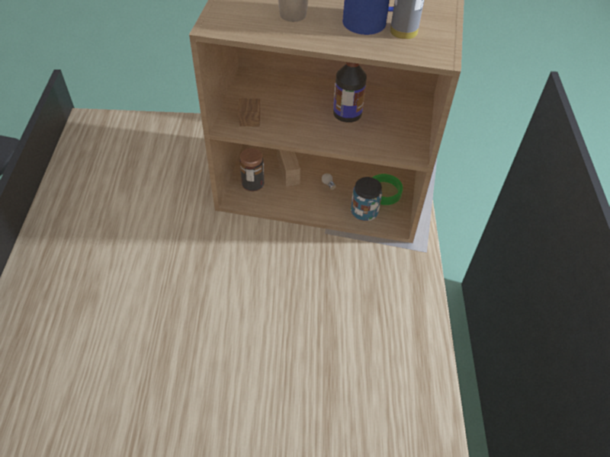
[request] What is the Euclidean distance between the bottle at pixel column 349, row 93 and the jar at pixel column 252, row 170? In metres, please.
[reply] 0.35
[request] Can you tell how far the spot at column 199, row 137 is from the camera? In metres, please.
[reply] 1.74
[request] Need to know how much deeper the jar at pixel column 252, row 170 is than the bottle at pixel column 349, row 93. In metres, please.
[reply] 0.20
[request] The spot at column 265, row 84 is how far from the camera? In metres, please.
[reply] 1.47
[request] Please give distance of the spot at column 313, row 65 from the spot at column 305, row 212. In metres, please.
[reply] 0.38
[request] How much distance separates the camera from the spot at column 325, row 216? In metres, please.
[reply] 1.54
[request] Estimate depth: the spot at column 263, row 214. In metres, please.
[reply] 1.54
